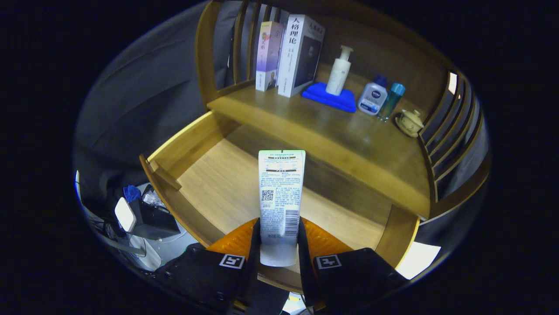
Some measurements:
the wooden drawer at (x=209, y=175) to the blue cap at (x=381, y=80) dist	47.7 cm
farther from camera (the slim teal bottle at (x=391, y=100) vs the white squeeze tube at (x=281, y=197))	the slim teal bottle
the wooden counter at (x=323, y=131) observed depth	23.8 cm
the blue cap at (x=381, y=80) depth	21.9 cm
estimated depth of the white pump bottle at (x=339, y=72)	26.5 cm
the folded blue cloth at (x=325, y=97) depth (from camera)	29.5 cm
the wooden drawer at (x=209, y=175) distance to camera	29.6 cm
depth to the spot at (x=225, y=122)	33.1 cm
